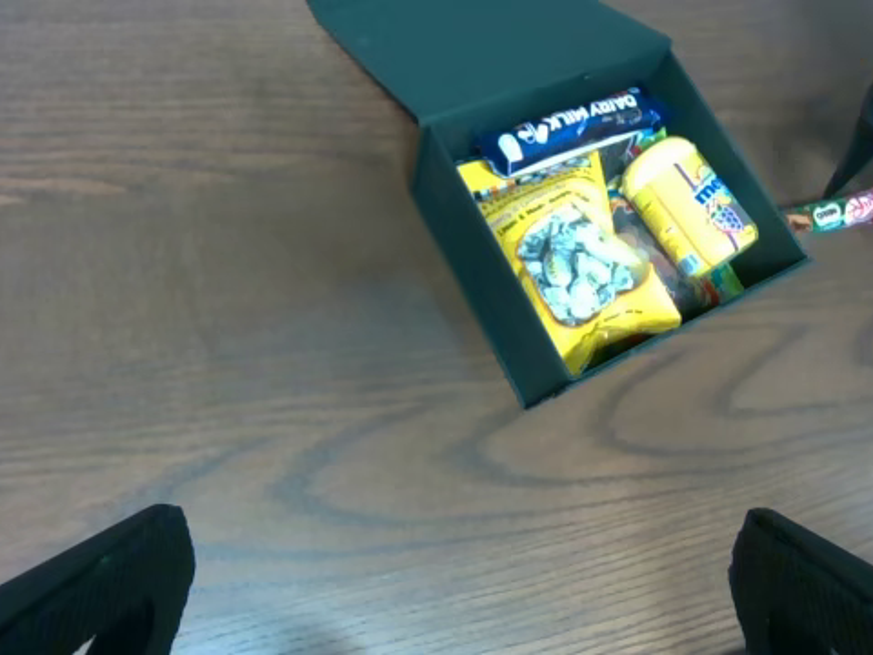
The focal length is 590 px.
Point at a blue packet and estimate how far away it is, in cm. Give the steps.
Position in the image: (522, 148)
Edges: (564, 109), (579, 154)
Span in pixels = √((579 - 564)² + (154 - 109)²) = 47 px
True span ≈ 3.3 cm
Depth = focal length × true span / span in pixels = 590 × 3.3 / 47 = 41.4 cm
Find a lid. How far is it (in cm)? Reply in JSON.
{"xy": [455, 53], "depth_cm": 46.4}
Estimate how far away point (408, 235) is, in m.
0.420
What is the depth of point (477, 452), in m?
0.385
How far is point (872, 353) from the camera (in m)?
0.465
